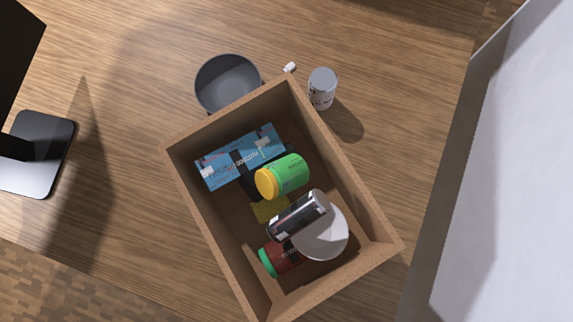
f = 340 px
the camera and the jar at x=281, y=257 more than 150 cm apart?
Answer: no
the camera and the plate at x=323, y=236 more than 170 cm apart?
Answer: no
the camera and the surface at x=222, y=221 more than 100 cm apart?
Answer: no
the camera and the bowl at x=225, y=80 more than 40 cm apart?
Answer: yes
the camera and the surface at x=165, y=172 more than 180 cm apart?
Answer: no
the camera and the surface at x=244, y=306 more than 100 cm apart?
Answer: no
